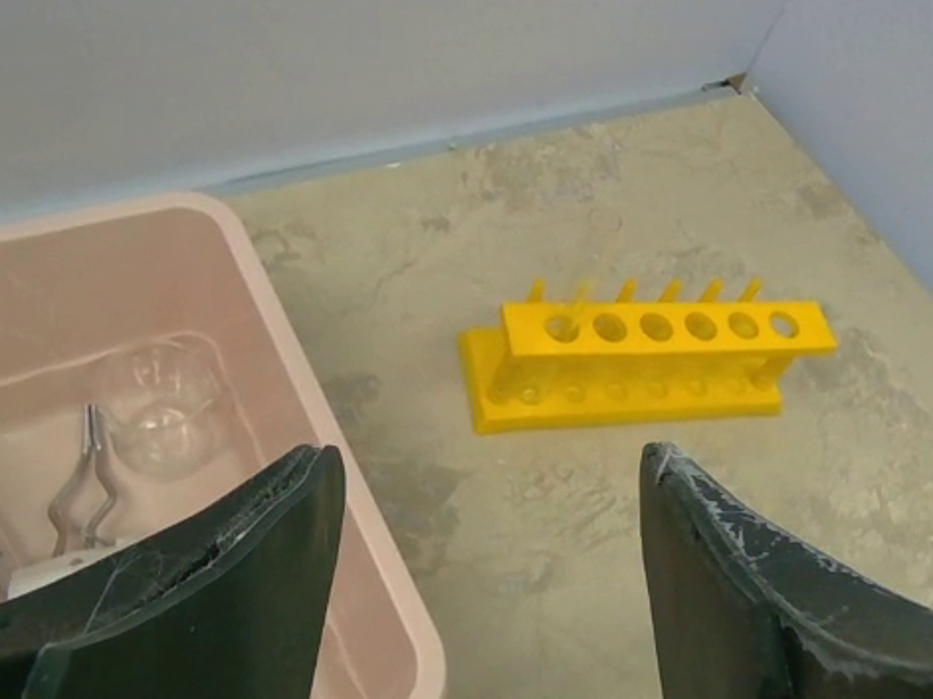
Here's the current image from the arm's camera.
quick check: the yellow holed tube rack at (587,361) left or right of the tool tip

My answer: right.

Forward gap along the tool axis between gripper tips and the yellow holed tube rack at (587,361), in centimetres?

24.9 cm from the fingertips.

